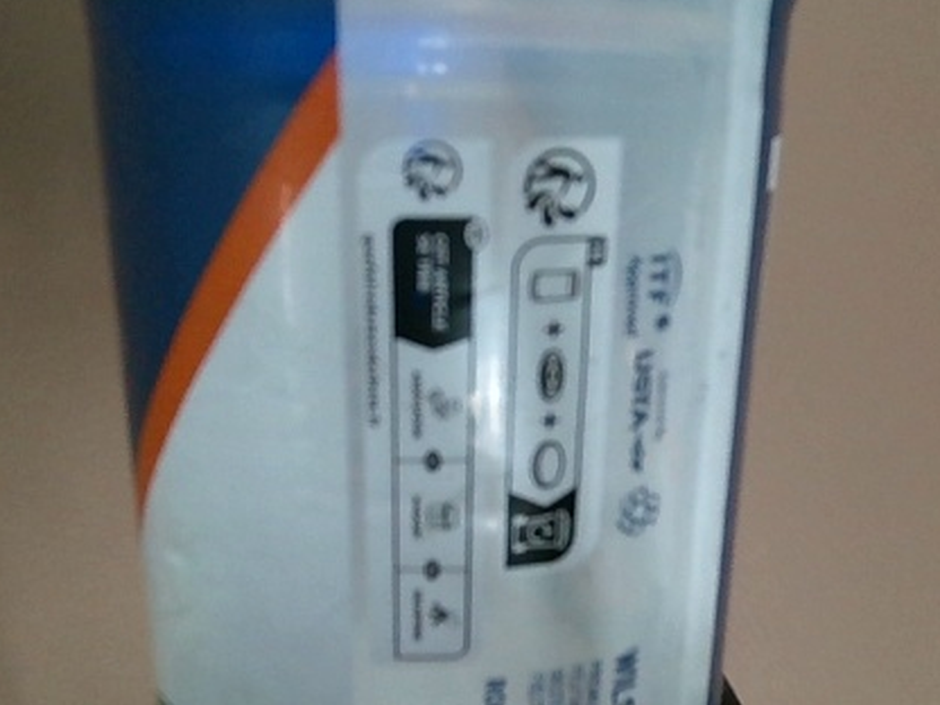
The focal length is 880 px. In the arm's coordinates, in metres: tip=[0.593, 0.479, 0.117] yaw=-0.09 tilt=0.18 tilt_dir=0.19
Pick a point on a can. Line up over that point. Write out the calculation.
Can: at (439, 96)
Going straight down, the gripper lands at: (421, 509)
Offset right in the image ≈ -0.010 m (measured parallel to the ground, though from here the point appears right of the landing spot)
Offset up in the image ≈ 0.086 m
Image right, in the arm's axes = (cos(yaw), sin(yaw)) = (cos(-0.09), sin(-0.09)) = (0.996, -0.090)
Image up, in the arm's axes = (-sin(yaw), cos(yaw)) = (0.090, 0.996)
Move = offset right × image right + offset up × image up = -0.010 × (0.996, -0.090) + 0.086 × (0.090, 0.996) = (-0.002, 0.087) m
Target = tip + move = (0.593, 0.479) + (-0.002, 0.087) = (0.591, 0.566) m
Distance to move = √((-0.002)² + 0.087²) = 0.087 m
Lined up to begin with (within 0.02 m)? 0.087 ≥ 0.02, so no
